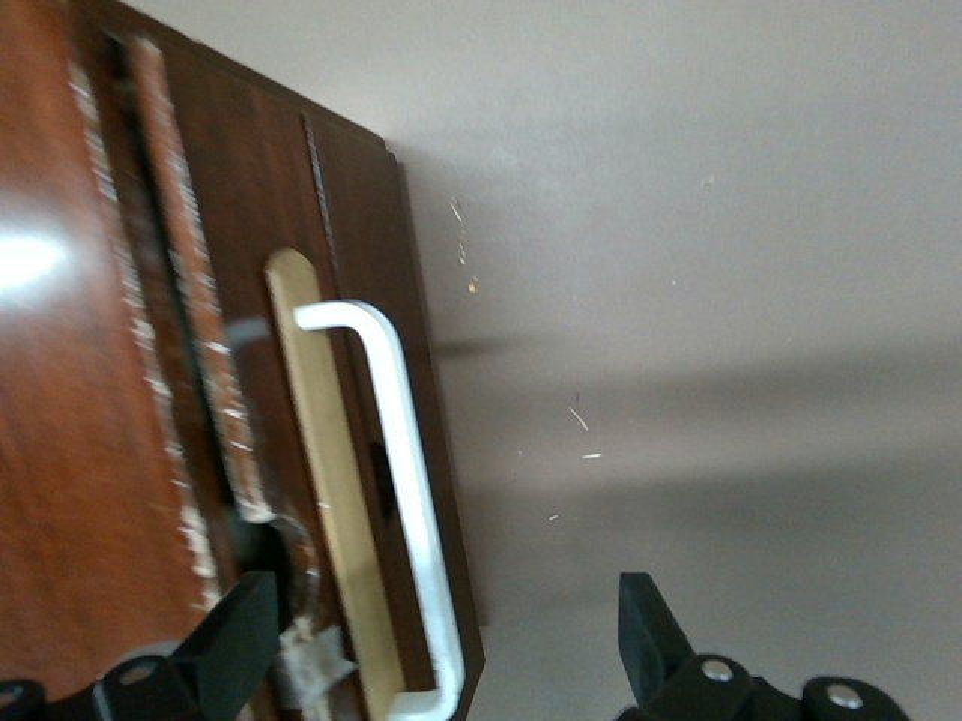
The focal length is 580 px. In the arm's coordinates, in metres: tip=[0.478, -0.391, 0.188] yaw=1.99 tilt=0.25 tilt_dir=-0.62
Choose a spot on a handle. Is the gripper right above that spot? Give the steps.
Handle: at (445, 649)
Going straight down, the gripper lands at: (537, 402)
Error right in the image ≈ -0.015 m
Error up in the image ≈ -0.053 m
Image right, in the arm's axes = (cos(yaw), sin(yaw)) = (cos(1.99), sin(1.99)) = (-0.407, 0.913)
Image up, in the arm's axes = (-sin(yaw), cos(yaw)) = (-0.913, -0.407)
Move = error right × image right + error up × image up = -0.015 × (-0.407, 0.913) + (-0.053) × (-0.913, -0.407) = (0.054, 0.008) m
New position = tip + move = (0.478, -0.391) + (0.054, 0.008) = (0.532, -0.383) m
Length of the move = √(0.054² + 0.008²) = 0.055 m
Lined up (within 0.02 m)? 0.055 ≥ 0.02, so no
